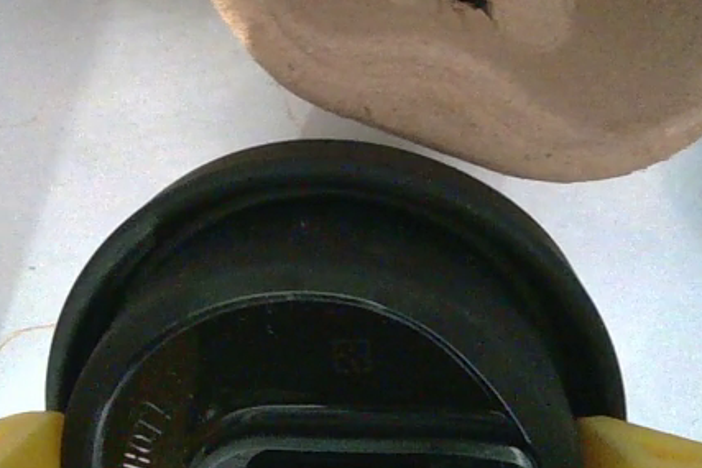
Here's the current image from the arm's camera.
Suppose the brown pulp cup carrier located at x=446, y=20 is to be moved into the takeout coffee located at x=331, y=367's column of the photo. Is the needed shift toward the left?
yes
Going sideways from the left border of the picture to the brown pulp cup carrier located at x=446, y=20, would the path cross the takeout coffee located at x=331, y=367's horizontal position?
yes
If the screen darkens row by row starting at the bottom, which of the takeout coffee located at x=331, y=367 or the brown pulp cup carrier located at x=446, y=20 goes dark first?
the takeout coffee
